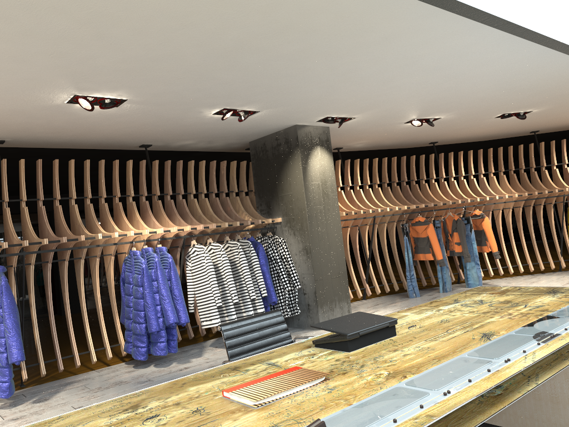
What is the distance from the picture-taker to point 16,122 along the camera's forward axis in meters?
5.07

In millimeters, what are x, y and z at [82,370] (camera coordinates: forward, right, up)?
(5854, -2400, -1966)

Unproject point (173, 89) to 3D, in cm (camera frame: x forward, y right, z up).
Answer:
(459, -104, 108)

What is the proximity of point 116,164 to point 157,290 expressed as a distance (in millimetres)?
1821

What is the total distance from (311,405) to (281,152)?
18.1ft

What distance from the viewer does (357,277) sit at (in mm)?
12781

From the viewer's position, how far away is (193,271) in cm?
624

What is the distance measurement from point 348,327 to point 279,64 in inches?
104

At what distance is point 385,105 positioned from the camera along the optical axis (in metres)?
6.22

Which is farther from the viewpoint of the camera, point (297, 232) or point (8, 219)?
point (297, 232)

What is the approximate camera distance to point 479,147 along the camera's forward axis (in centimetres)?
1236

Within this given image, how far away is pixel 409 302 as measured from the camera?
25.8ft

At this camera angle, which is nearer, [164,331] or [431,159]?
[164,331]

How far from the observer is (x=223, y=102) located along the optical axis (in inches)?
206

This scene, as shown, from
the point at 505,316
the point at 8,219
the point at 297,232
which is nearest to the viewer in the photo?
the point at 505,316

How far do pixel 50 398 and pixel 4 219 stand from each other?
6.92 ft

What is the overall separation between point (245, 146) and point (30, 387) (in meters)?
4.42

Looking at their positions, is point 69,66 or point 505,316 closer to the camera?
point 505,316

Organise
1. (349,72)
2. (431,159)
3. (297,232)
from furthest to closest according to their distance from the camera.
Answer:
(431,159)
(297,232)
(349,72)

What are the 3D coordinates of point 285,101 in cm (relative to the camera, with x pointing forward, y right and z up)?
(546, 1, 115)

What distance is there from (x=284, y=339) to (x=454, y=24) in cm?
270

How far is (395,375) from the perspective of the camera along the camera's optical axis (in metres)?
1.85

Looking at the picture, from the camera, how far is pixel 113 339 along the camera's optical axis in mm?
7731
